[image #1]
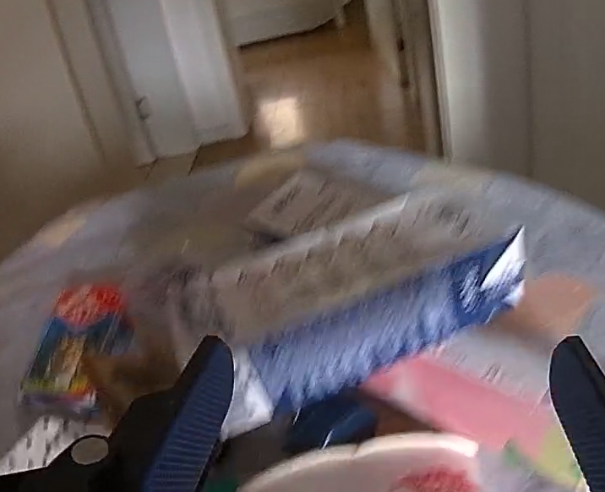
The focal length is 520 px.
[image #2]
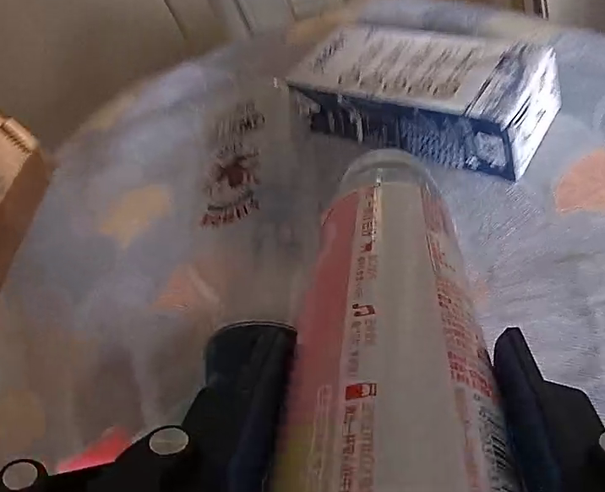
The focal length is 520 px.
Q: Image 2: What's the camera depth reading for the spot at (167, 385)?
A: 22.4 cm
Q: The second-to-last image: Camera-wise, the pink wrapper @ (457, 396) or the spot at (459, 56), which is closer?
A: the pink wrapper @ (457, 396)
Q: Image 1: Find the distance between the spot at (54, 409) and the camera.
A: 26.5 cm
